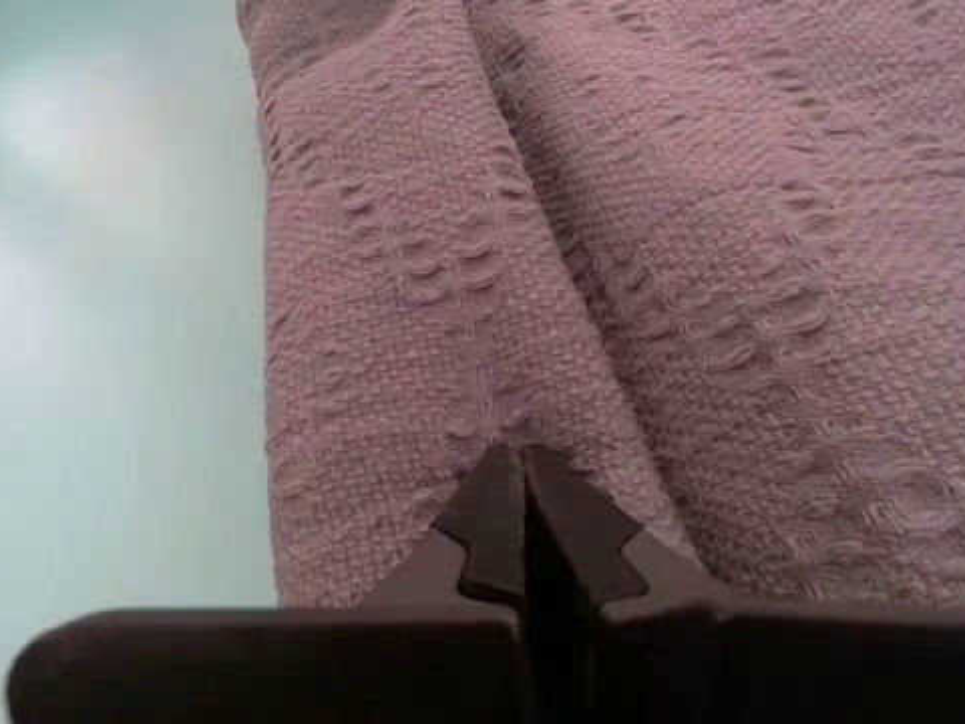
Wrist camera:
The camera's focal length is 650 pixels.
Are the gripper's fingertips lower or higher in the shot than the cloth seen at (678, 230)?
lower
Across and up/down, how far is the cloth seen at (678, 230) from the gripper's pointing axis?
right: 1.4 inches; up: 1.4 inches
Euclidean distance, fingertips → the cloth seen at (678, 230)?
2.5 inches
